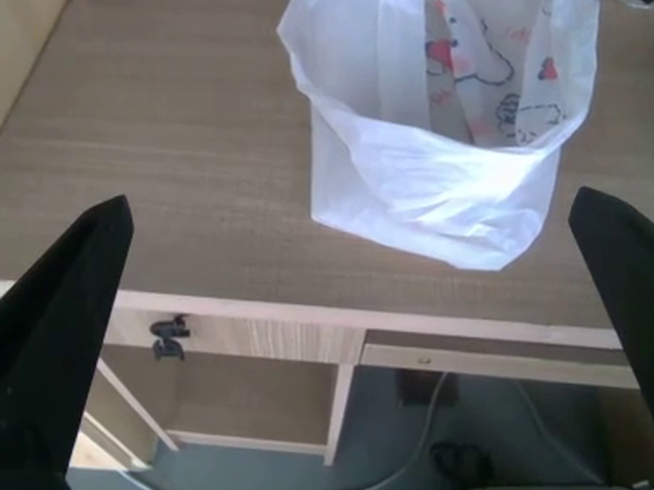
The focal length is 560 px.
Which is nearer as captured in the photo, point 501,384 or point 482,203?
point 482,203

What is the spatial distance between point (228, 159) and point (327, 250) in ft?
0.37

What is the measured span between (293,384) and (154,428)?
0.23 metres

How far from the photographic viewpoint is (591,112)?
497 mm

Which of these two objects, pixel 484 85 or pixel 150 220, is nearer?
pixel 150 220

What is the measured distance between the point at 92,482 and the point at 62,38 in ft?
2.45

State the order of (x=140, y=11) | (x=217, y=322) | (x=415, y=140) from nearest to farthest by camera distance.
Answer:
1. (x=415, y=140)
2. (x=217, y=322)
3. (x=140, y=11)

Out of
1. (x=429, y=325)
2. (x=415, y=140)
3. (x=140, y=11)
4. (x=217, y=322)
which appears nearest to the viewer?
(x=415, y=140)

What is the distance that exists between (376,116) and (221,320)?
0.20 metres

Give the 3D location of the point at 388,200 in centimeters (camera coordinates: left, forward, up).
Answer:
(-3.8, 36.9, 2.8)

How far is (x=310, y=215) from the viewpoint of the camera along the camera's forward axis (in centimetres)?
40.4

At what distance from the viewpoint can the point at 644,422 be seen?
945mm

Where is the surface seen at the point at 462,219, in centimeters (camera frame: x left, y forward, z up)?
(-8.1, 35.4, 1.5)

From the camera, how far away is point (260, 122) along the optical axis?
18.61 inches

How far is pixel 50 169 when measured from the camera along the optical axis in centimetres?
43.6

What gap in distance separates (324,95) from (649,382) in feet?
1.07

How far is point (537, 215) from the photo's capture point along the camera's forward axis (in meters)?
0.36

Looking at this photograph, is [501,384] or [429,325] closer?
[429,325]

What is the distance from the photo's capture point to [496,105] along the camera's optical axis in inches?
19.29

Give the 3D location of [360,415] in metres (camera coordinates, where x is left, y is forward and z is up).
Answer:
(-0.057, 1.032, -0.302)

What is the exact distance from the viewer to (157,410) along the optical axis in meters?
0.83

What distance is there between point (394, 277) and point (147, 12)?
1.185 ft

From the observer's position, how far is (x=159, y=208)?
0.42m
